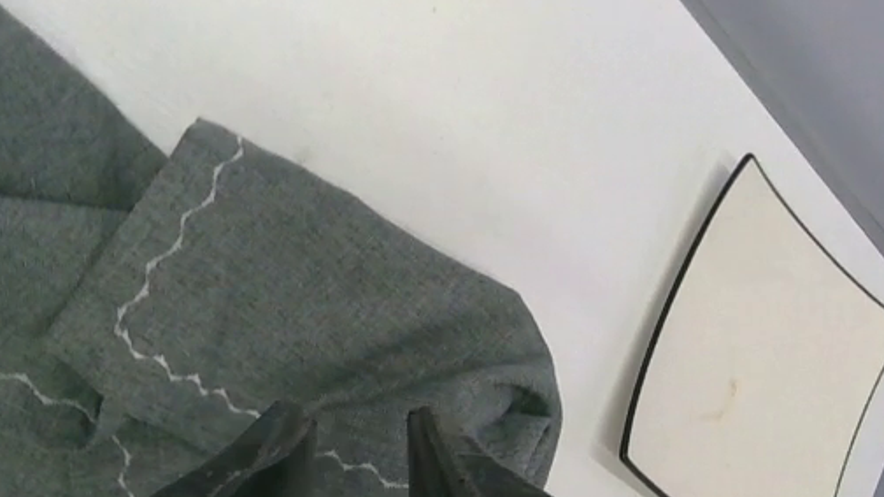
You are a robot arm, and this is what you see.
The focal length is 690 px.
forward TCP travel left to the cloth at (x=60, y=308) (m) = 0.092
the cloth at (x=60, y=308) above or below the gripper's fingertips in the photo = above
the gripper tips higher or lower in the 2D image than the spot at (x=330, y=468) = higher
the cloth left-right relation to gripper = left
